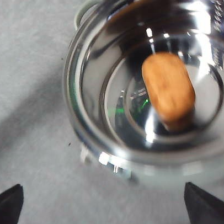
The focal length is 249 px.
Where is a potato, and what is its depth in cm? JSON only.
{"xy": [168, 88], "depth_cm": 29.1}
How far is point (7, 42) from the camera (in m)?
0.562
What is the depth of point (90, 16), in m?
0.312
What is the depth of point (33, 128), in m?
0.462
